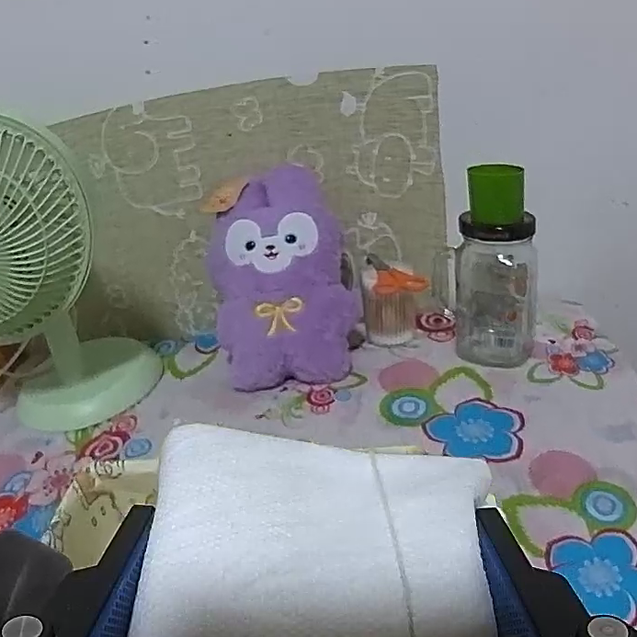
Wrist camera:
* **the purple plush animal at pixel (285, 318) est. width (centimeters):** 12.4
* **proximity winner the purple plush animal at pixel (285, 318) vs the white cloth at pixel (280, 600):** white cloth
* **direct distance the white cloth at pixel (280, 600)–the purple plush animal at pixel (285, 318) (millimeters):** 439
